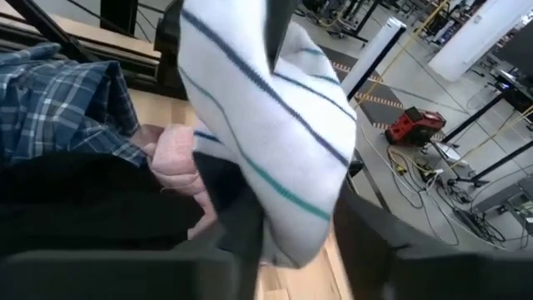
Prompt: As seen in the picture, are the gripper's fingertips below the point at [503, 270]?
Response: No.

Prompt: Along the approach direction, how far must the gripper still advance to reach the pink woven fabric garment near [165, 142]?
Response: Approximately 258 millimetres.

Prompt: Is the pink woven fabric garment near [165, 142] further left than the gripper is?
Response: Yes

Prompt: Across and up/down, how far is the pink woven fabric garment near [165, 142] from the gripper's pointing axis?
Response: Left: 156 millimetres, down: 64 millimetres.

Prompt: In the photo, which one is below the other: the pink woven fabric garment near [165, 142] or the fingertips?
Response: The fingertips.

